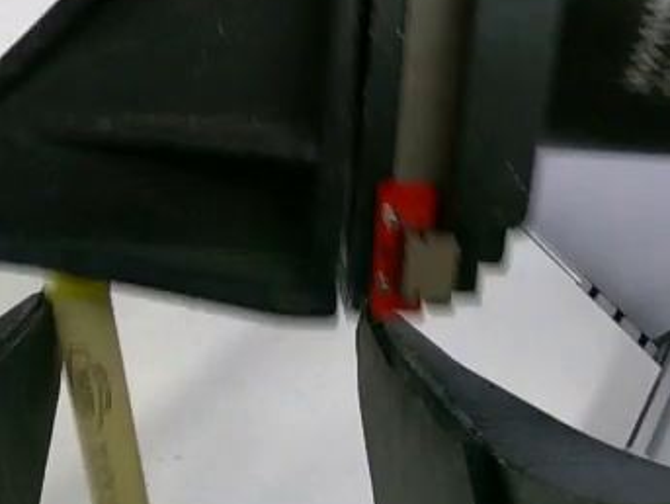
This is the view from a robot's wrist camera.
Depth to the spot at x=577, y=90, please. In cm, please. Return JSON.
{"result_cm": 10.7}

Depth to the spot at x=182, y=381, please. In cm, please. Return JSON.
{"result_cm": 43.9}

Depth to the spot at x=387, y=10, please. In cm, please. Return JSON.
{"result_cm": 9.6}

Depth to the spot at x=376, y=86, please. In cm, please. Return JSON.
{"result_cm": 9.9}

